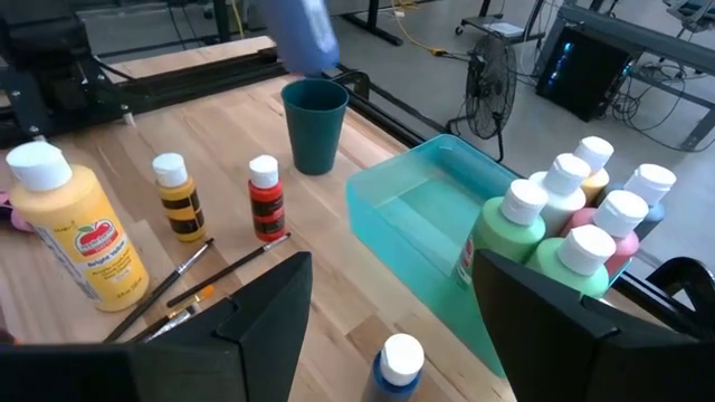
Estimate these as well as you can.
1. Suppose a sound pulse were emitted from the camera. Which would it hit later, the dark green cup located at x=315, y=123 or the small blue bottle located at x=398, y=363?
the dark green cup
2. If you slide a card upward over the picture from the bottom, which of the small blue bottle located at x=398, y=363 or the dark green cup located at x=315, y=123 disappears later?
the dark green cup
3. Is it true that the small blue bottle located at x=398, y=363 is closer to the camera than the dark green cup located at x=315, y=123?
yes
